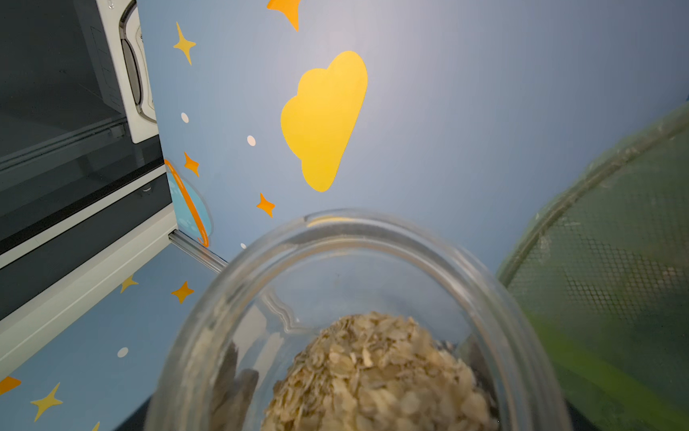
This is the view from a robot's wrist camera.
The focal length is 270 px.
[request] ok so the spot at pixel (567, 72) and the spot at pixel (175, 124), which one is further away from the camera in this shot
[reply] It's the spot at pixel (175, 124).
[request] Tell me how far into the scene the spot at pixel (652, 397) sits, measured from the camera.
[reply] Close to 0.186 m.
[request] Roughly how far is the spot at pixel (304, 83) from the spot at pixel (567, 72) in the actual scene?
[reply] They're about 0.346 m apart.
